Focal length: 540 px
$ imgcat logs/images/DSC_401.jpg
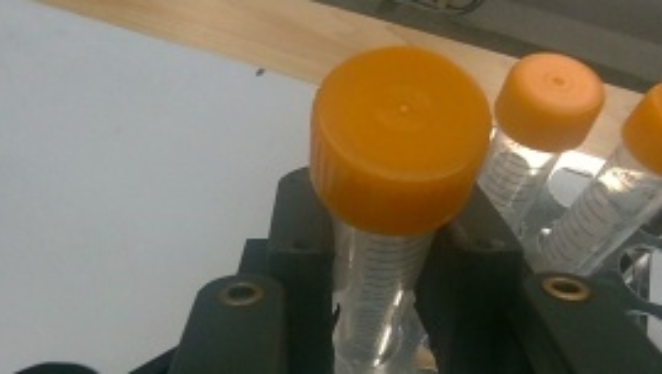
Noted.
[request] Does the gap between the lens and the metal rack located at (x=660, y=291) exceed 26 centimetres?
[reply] no
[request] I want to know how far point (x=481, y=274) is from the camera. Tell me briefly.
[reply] Its depth is about 7.3 centimetres.
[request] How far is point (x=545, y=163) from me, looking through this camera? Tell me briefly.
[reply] Estimated at 12.0 centimetres.
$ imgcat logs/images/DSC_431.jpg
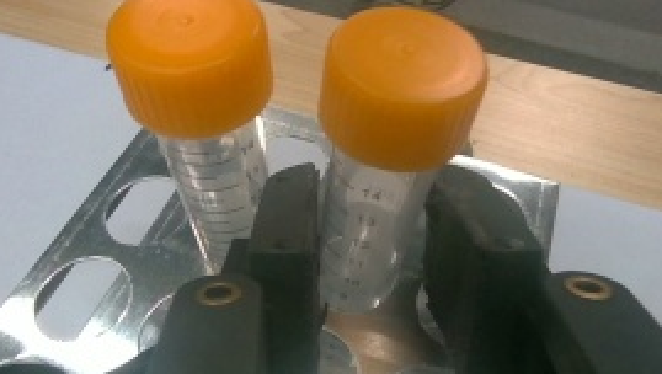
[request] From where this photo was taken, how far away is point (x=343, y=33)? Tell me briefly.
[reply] 6.6 centimetres.
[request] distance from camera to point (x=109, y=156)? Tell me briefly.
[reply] I'd say 22.7 centimetres.
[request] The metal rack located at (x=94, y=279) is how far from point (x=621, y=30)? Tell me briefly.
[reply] Roughly 160.9 centimetres in a straight line.
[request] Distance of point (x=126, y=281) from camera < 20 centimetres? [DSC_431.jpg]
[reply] yes
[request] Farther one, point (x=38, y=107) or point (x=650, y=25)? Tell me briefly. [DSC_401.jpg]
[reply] Probably point (x=650, y=25).
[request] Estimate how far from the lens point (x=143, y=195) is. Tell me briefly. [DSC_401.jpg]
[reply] Somewhere near 24.9 centimetres.
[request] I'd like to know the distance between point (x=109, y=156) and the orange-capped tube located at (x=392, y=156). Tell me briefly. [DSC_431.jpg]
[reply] It's about 19.4 centimetres.
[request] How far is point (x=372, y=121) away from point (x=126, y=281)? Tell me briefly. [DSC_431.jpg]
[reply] Roughly 7.3 centimetres.
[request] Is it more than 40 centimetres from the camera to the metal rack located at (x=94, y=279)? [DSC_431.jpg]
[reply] no
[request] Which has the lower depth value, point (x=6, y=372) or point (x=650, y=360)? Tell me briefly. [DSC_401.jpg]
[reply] That would be point (x=650, y=360).
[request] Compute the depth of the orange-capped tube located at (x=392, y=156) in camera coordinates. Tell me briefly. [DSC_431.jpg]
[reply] Somewhere near 6.1 centimetres.
